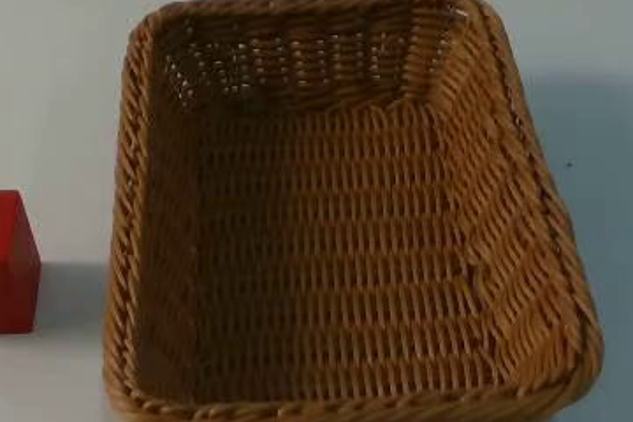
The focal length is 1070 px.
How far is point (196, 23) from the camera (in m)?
0.588
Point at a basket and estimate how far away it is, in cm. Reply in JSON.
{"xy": [349, 224], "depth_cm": 55.7}
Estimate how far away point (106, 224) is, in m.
0.574
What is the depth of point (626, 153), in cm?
59.6
